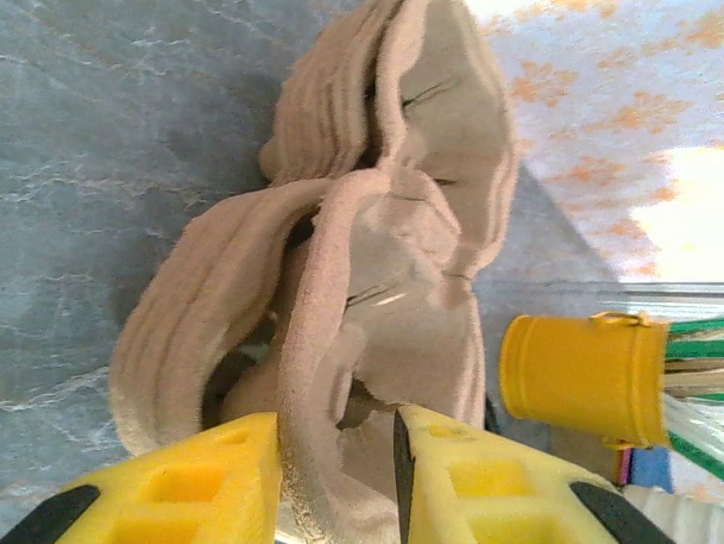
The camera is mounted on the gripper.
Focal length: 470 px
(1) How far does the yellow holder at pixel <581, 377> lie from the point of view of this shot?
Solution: Approx. 34.8 cm
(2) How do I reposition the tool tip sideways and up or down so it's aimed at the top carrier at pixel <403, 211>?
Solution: 1.9 cm right and 1.9 cm up
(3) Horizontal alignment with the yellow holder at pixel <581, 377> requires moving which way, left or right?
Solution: Right
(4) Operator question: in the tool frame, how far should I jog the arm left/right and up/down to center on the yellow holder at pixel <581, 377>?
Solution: 17.9 cm right and 15.9 cm down
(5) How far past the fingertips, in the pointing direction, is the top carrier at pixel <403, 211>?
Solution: Approx. 7.6 cm
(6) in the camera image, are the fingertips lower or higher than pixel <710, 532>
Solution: Higher
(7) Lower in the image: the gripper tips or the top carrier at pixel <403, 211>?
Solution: The gripper tips
